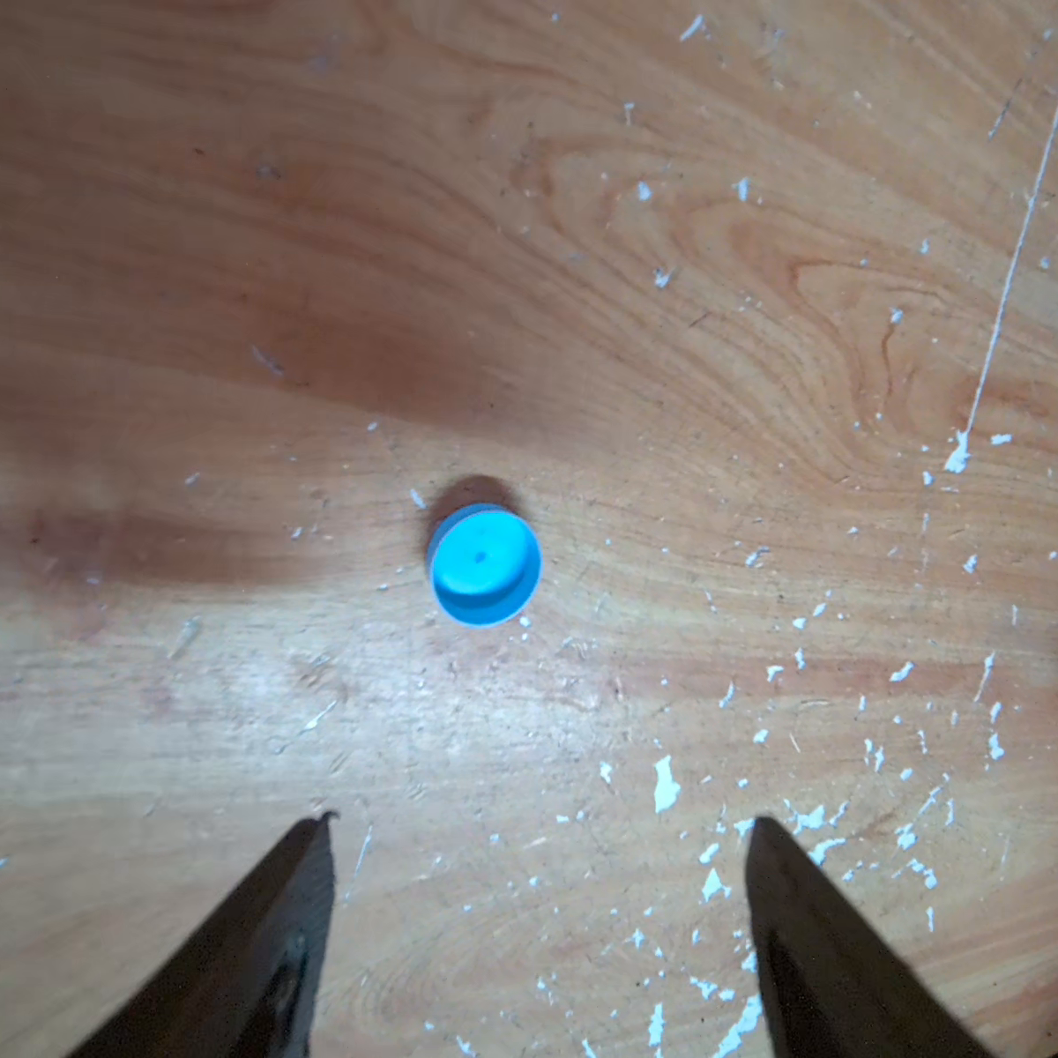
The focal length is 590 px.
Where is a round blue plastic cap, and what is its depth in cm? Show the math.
Location: (485, 566)
Endpoints: (484, 503), (484, 627)
Span in the image = 627 − 503 = 124 px
Physical span ≈ 2.8 cm
Distance = focal length × physical span ÷ span in the image = 590 × 2.8 ÷ 124 = 13.3 cm
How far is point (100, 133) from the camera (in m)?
0.095
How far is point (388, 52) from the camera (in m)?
0.107
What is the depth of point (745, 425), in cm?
16.0
